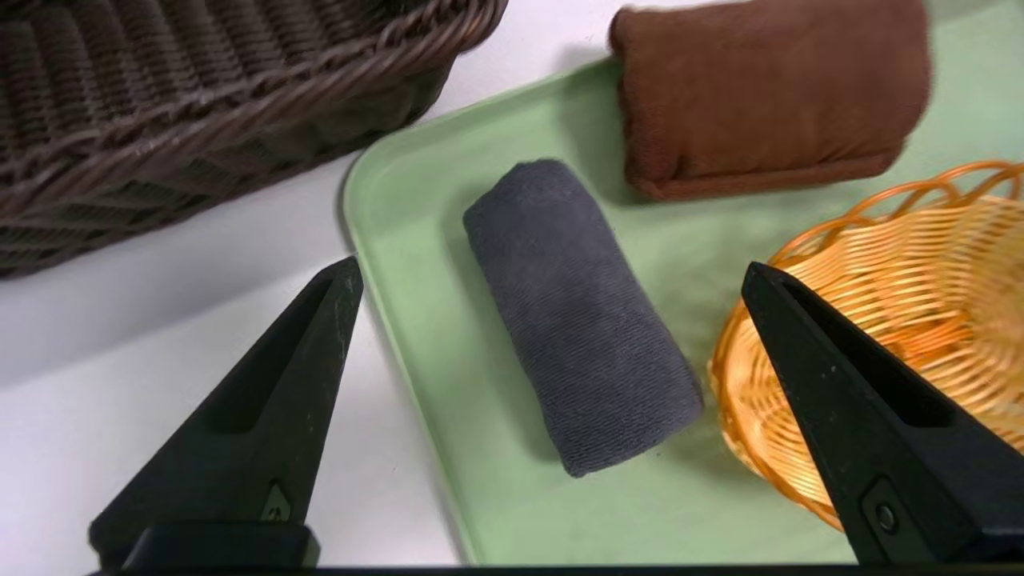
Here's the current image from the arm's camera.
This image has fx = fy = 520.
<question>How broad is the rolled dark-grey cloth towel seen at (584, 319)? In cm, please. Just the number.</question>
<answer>5.3</answer>
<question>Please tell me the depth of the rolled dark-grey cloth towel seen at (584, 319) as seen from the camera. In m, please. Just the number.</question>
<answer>0.186</answer>
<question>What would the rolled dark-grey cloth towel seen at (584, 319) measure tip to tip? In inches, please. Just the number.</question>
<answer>4.5</answer>
